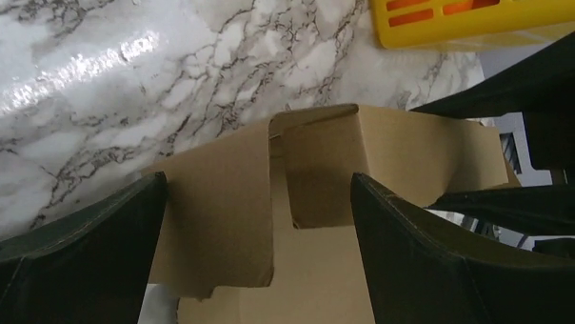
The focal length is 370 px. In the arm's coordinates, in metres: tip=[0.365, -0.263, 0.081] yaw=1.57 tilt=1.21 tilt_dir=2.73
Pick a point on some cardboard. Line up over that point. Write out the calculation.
Cardboard: at (258, 230)
Going straight down, the gripper lands at: (174, 184)
Error right in the picture: about -0.018 m, ignoring height (the point only appears right of the landing spot because of the viewpoint)
Error up in the picture: about -0.017 m
Picture right, in the arm's axes = (cos(yaw), sin(yaw)) = (cos(1.57), sin(1.57)) = (0.001, 1.000)
Picture up, in the arm's axes = (-sin(yaw), cos(yaw)) = (-1.000, 0.001)
Move = error right * picture right + error up * picture up = -0.018 * (0.001, 1.000) + (-0.017) * (-1.000, 0.001) = (0.017, -0.018) m
Goal = tip + move = (0.365, -0.263) + (0.017, -0.018) = (0.382, -0.281) m
Length of the move = sqrt(0.017^2 + (-0.018)^2) = 0.025 m
Lined up before moving (within 0.02 m)? 0.025 >= 0.02, so no
